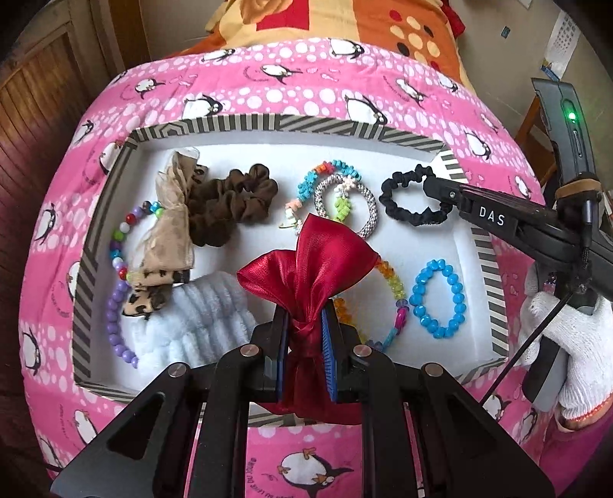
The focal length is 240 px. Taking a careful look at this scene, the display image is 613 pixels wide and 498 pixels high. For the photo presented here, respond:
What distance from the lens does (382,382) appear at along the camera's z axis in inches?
2.44

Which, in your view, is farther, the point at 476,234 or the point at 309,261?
the point at 476,234

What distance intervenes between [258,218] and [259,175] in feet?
0.110

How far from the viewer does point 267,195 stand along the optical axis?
170 millimetres

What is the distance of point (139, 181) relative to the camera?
17.7 centimetres

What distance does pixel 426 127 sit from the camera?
252mm

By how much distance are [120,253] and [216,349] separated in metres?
0.123

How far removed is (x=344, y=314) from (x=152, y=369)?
0.407 ft

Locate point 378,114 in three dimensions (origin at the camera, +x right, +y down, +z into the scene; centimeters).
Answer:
(9.1, -16.6, 24.3)

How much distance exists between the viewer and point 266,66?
243 mm

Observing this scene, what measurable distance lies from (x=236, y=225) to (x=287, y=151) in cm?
8.8

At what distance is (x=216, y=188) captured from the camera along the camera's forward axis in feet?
0.539

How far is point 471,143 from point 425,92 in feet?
0.342

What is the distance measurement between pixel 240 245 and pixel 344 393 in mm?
130

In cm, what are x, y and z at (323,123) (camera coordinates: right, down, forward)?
(1.9, -11.5, 19.2)

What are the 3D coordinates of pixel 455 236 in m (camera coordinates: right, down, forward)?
(0.151, -0.014, 0.200)

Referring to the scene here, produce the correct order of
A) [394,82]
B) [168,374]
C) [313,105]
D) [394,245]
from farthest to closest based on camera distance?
1. [394,82]
2. [313,105]
3. [394,245]
4. [168,374]

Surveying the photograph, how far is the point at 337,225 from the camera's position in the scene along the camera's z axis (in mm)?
123

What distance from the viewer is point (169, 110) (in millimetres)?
211

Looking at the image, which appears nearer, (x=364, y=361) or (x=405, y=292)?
(x=364, y=361)

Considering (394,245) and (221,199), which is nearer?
(221,199)

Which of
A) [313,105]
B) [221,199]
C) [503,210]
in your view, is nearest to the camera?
[503,210]

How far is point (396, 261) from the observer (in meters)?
0.182
